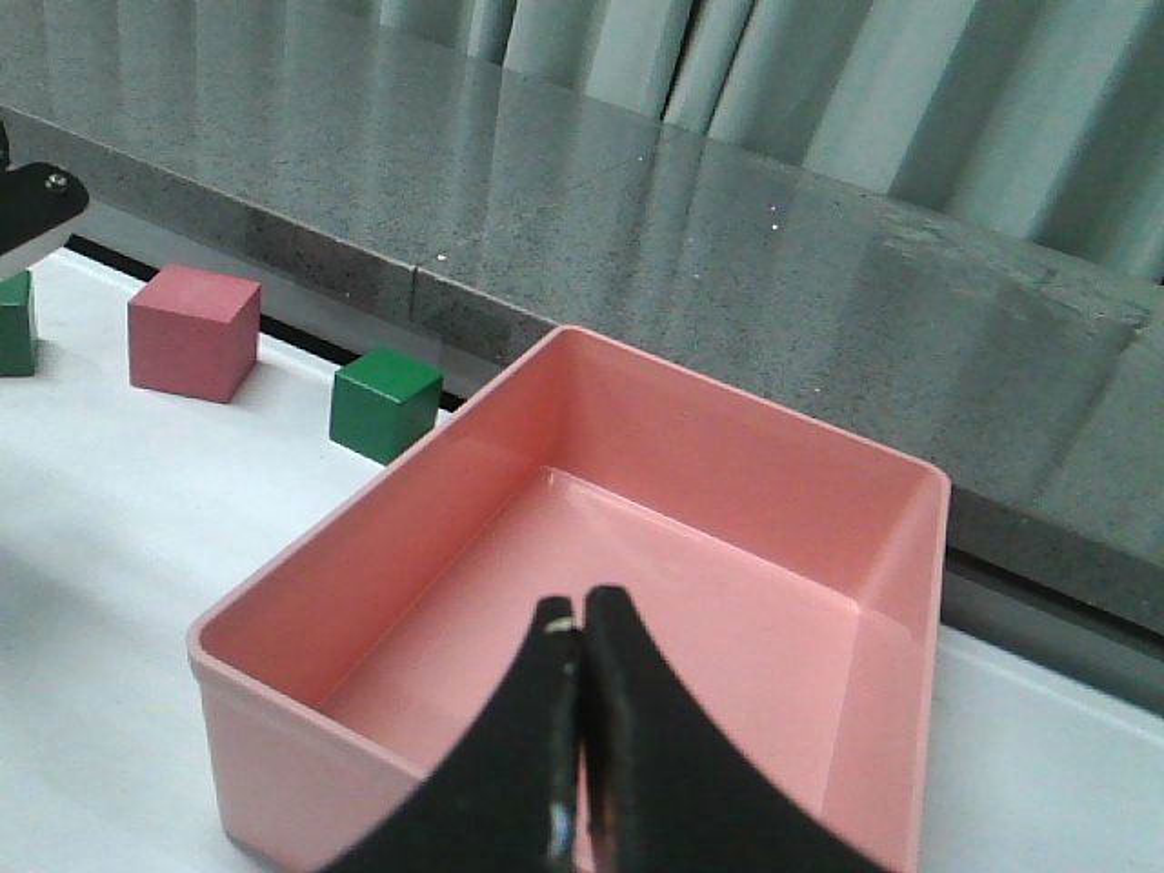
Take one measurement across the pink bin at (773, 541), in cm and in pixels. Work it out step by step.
Real size: about 29.7 cm
Edges: (224, 599), (937, 599)
Size in the image = 937 - 224 = 713 px
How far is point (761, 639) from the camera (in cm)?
49.2
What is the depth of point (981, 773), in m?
0.455
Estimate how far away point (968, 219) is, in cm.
107.9
